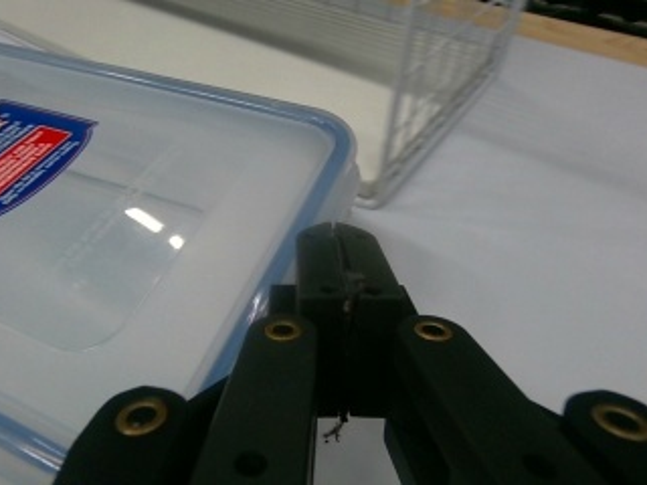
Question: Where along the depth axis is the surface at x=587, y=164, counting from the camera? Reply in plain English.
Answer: About 24.2 cm.

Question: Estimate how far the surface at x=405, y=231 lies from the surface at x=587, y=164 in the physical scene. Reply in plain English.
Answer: Around 11.4 cm, point to point.

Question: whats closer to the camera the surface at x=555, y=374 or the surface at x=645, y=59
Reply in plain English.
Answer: It looks like the surface at x=555, y=374 is nearer.

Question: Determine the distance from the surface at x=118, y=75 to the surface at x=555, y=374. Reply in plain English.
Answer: 20.8 cm or so.

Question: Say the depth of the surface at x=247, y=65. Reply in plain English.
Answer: Roughly 27.2 cm.

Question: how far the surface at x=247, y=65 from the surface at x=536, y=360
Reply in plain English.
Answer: Roughly 22.5 cm in a straight line.

